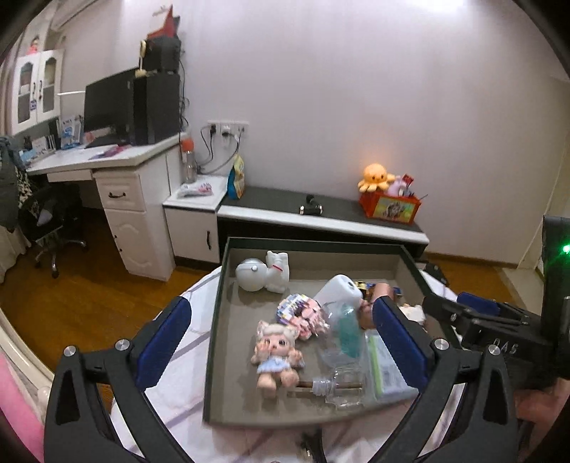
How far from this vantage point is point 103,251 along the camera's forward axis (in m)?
1.214

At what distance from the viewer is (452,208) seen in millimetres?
1289

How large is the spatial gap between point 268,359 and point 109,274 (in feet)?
4.601

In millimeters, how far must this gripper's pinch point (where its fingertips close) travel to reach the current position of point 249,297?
161

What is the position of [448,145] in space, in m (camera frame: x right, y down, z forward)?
(1.115, -0.590, 1.044)

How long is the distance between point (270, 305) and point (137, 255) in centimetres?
106.8

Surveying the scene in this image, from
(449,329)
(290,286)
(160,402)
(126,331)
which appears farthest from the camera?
(126,331)

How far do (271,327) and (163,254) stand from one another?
107.4 centimetres

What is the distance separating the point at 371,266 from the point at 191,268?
1159 millimetres

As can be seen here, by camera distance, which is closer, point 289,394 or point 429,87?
point 289,394

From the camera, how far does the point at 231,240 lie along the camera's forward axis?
11.49 inches

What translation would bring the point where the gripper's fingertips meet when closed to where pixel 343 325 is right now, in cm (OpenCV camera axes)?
(6.8, 6.1, 8.0)

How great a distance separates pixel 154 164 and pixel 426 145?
154.1 cm

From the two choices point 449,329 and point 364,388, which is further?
point 449,329

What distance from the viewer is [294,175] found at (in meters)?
1.275

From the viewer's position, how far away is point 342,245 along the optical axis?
1.025 ft

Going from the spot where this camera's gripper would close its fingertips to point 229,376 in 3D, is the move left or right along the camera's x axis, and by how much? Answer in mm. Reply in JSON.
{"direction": "left", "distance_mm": 51}

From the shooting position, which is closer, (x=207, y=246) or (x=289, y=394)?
(x=289, y=394)

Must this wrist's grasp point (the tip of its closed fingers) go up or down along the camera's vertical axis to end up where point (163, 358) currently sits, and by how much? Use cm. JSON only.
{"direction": "down", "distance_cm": 1.7}

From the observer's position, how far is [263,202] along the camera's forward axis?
115.3 cm

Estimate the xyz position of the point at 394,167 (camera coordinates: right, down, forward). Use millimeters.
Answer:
(714, -417, 1188)

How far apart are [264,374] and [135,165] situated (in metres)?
0.902

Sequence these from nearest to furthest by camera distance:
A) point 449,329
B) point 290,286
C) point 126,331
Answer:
point 449,329 → point 290,286 → point 126,331

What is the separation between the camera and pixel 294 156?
1.210m

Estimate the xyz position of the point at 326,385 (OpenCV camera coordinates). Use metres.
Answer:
(0.047, 0.150, 0.176)

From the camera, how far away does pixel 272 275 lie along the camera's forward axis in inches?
10.58

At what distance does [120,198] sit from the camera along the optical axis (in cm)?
80.4
